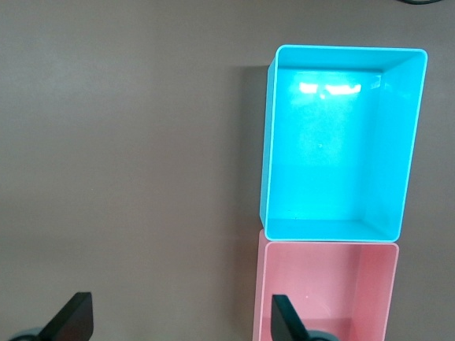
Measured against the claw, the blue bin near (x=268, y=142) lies right.
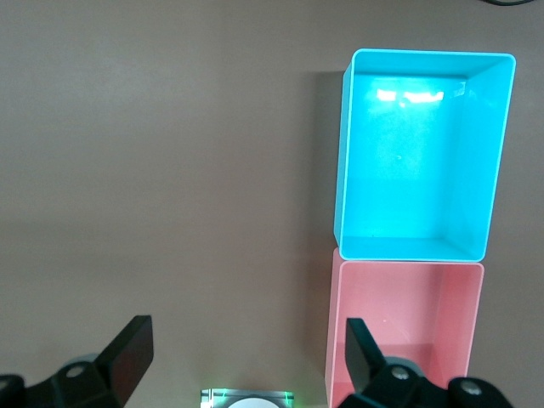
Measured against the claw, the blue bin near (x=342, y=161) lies right.
